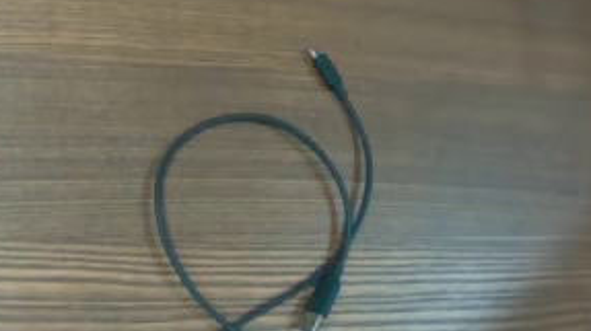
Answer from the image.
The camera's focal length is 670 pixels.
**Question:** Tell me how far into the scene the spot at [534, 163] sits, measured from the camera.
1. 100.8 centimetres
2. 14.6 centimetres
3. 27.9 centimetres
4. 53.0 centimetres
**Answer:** 4.

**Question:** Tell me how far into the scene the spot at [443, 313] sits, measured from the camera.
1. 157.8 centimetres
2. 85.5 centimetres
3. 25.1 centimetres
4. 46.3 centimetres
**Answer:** 4.

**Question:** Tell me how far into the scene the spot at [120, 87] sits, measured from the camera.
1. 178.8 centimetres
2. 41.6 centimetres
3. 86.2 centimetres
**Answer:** 2.

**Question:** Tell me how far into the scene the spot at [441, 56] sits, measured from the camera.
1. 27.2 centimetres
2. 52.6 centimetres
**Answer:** 2.

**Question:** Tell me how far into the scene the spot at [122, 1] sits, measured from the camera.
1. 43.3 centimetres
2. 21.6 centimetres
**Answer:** 1.

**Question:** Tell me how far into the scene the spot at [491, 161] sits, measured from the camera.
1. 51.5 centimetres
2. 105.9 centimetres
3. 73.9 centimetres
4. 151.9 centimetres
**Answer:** 1.

